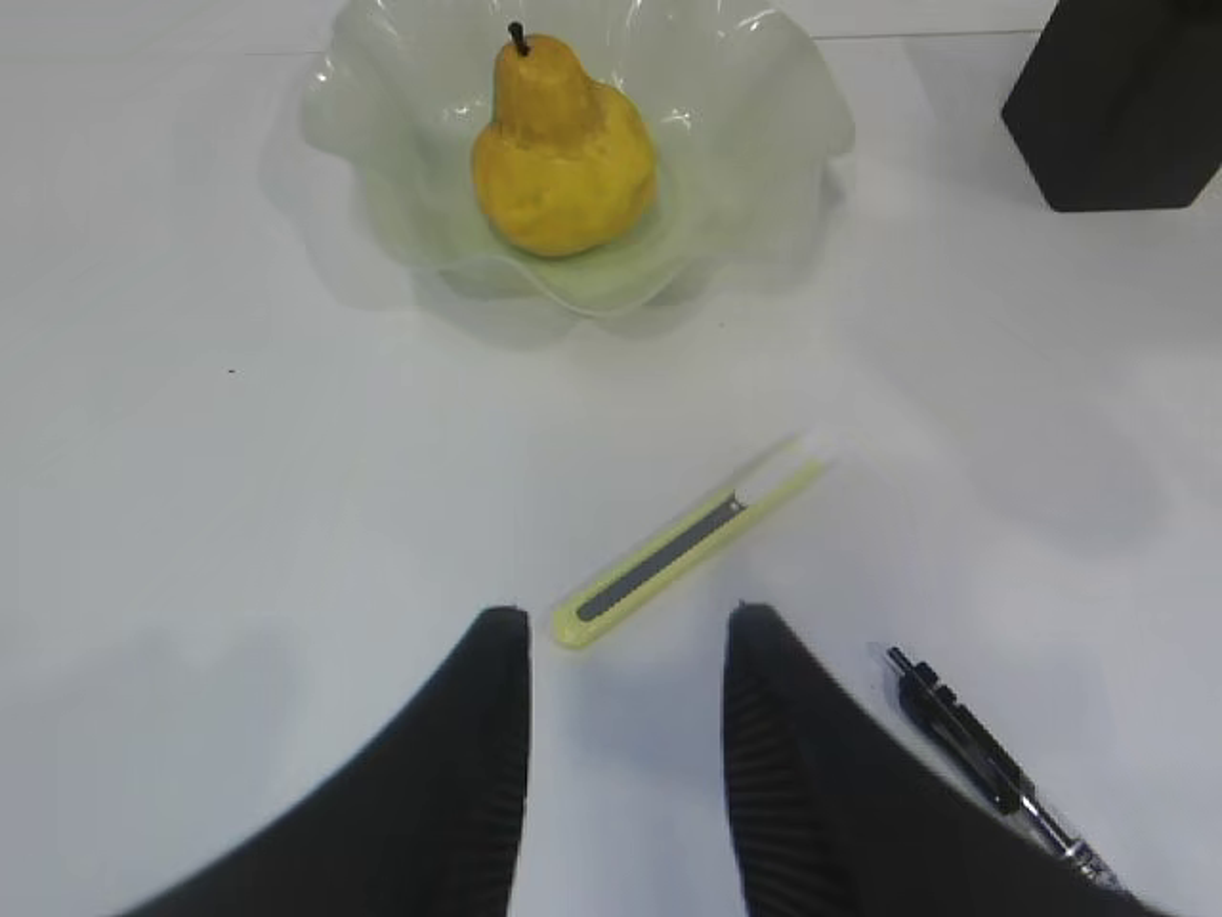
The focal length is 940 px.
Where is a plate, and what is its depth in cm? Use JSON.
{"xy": [783, 113], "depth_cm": 40.4}
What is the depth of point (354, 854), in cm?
6.8
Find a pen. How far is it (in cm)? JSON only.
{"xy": [984, 755], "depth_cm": 29.3}
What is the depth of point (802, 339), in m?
0.39
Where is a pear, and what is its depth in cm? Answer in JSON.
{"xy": [558, 149], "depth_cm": 35.3}
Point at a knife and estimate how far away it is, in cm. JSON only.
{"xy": [690, 547], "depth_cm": 32.5}
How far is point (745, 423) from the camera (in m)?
0.36
